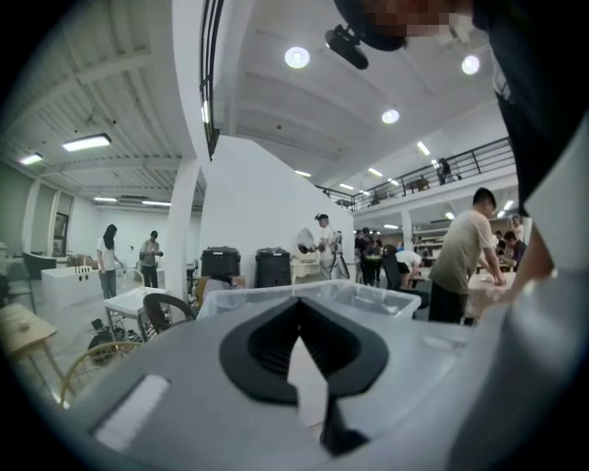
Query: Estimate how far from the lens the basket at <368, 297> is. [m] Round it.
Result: 0.50 meters
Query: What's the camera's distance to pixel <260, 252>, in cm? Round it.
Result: 217 centimeters
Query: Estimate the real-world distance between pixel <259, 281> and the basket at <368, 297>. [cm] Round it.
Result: 185 centimeters
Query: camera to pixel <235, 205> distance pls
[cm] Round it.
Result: 262 centimeters
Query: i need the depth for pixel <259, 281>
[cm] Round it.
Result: 205 centimeters
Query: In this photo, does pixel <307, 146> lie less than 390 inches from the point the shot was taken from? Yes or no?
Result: yes
